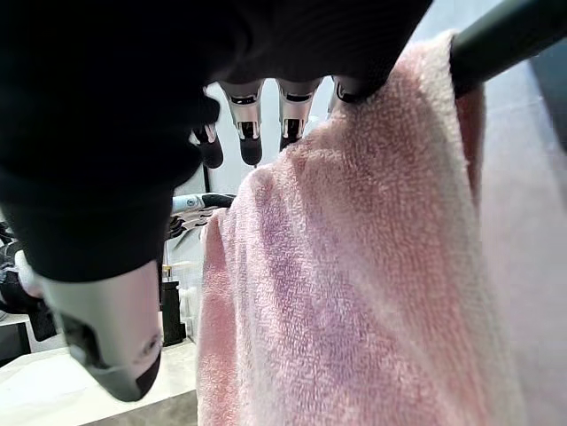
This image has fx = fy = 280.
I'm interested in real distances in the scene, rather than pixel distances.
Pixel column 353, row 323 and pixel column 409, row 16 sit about four inches from each other.
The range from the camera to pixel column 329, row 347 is four inches.
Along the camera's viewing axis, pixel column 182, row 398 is seventeen inches out.
